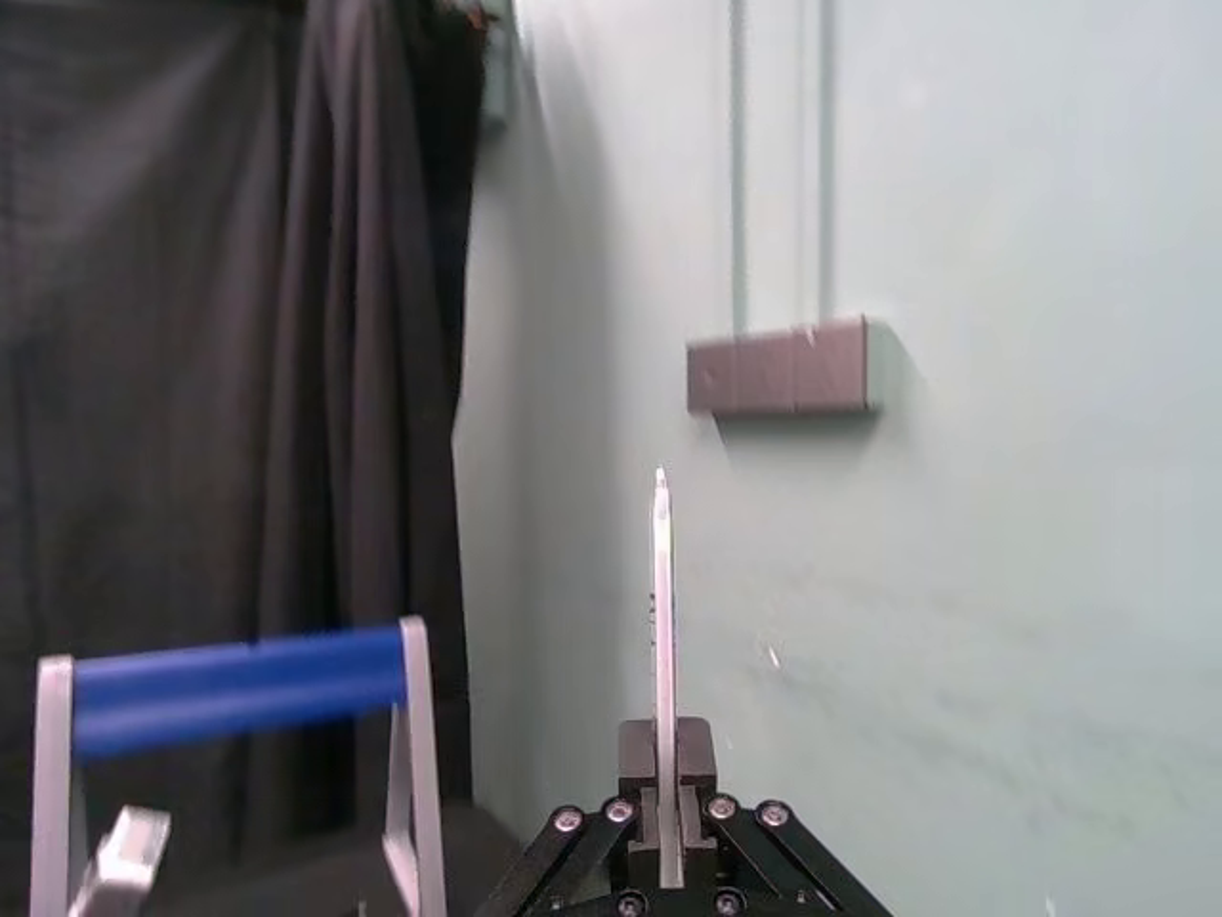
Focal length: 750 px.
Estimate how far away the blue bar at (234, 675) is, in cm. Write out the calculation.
Real size ≈ 7.4 cm
Opposite edges: (231, 645), (242, 732)
Apparent size = √((242 − 231)² + (732 − 645)²) = 88 px
Depth = focal length × real size / apparent size = 750 × 7.4 / 88 = 63.1 cm
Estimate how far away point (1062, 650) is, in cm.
62.1
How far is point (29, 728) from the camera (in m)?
1.167
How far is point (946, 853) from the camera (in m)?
0.713
